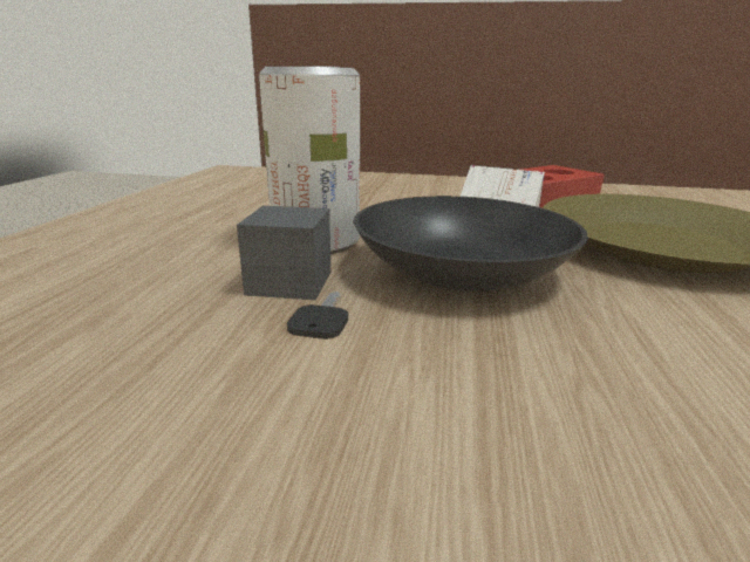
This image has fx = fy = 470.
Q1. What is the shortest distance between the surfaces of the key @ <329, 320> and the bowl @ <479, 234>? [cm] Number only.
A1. 3.1

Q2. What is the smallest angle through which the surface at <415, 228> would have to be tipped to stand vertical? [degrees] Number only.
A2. 49

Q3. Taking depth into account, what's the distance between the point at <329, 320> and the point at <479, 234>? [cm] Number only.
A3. 16.0

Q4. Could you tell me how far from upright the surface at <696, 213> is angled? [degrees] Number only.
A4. 65

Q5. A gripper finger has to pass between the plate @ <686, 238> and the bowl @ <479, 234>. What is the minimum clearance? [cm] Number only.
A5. 1.6

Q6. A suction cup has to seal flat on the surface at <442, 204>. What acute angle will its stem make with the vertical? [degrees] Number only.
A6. 59

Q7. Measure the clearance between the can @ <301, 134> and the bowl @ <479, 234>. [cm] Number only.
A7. 1.0

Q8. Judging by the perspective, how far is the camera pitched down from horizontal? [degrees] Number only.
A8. 23

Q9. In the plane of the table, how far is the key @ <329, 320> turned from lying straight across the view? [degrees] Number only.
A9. 77

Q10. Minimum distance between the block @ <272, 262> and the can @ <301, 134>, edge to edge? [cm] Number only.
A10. 2.4

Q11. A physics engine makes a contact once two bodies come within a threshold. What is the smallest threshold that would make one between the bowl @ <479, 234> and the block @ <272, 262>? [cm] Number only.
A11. 1.4

